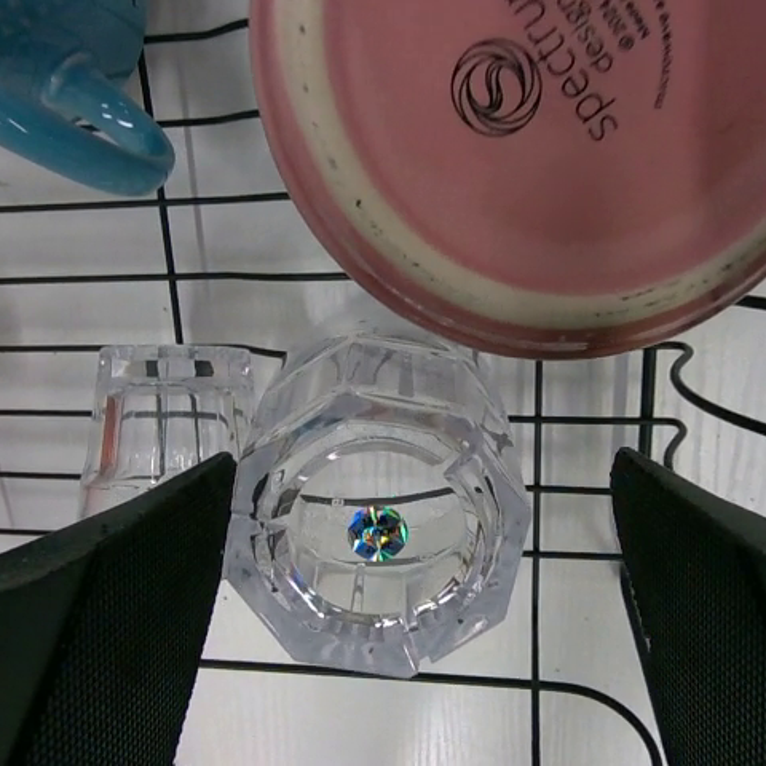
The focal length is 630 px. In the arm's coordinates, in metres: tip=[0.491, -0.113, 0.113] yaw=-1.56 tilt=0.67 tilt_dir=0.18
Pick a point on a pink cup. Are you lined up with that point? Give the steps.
Pink cup: pixel (578, 144)
Where the gripper would land, going straight down: (456, 381)
Error right in the picture ≈ 0.030 m
Error up in the picture ≈ 0.065 m
Picture right, in the arm's axes = (cos(yaw), sin(yaw)) = (cos(-1.56), sin(-1.56)) = (0.011, -1.000)
Picture up, in the arm's axes = (-sin(yaw), cos(yaw)) = (1.000, 0.011)
Move = error right × picture right + error up × picture up = 0.030 × (0.011, -1.000) + 0.065 × (1.000, 0.011) = (0.065, -0.029) m
Goal = tip + move = (0.491, -0.113) + (0.065, -0.029) = (0.556, -0.142) m
Distance to move = √(0.065² + (-0.029)²) = 0.071 m
Lined up (within 0.02 m)? 0.071 ≥ 0.02, so no
